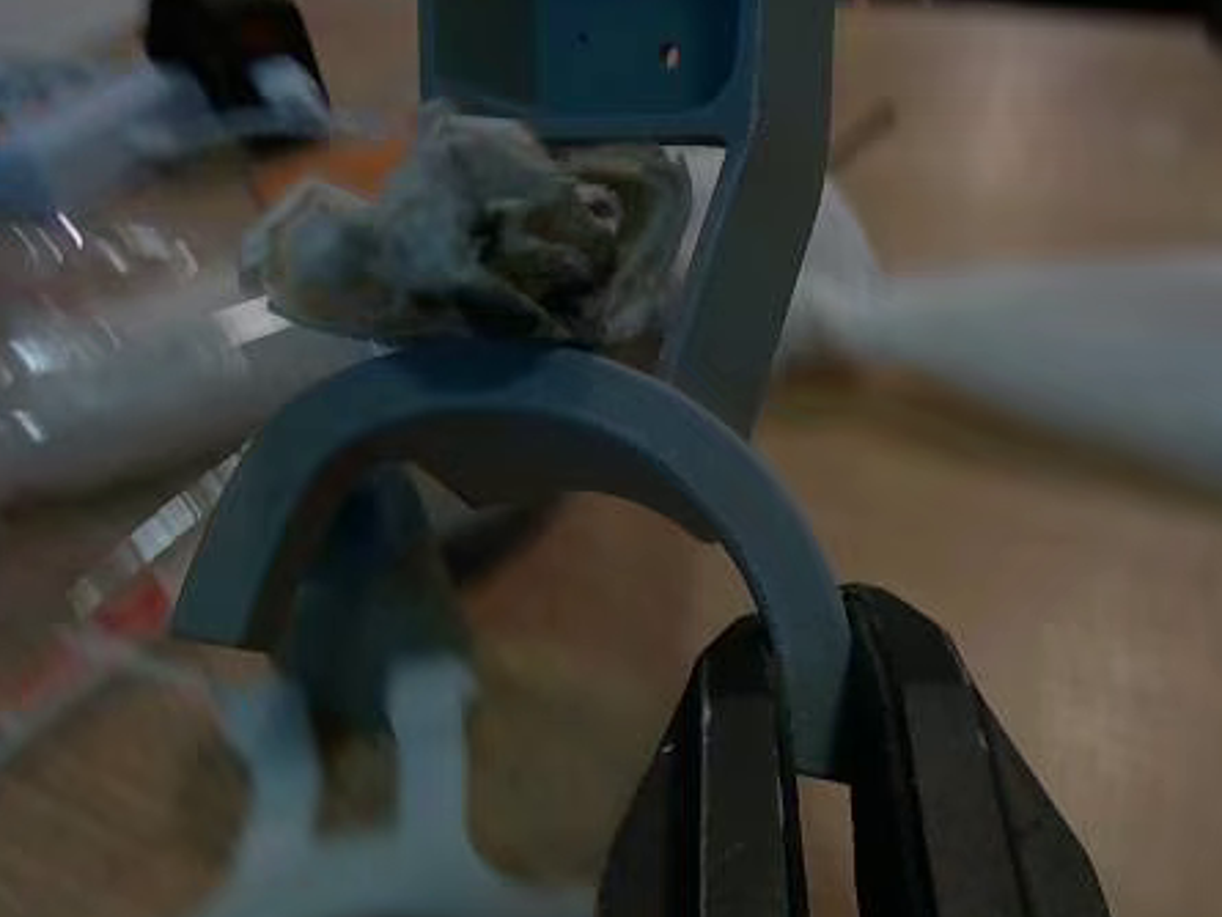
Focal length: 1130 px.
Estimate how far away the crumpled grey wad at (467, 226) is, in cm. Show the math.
Physical size ≈ 2.0 cm
Opposite edges: (445, 335), (489, 120)
Apparent size = √((489 − 445)² + (335 − 120)²) = 219 px
Distance from the camera = focal length × physical size / apparent size = 1130 × 2.0 / 219 = 10.3 cm
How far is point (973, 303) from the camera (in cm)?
20.9
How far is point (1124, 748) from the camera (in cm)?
15.5
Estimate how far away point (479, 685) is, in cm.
16.8
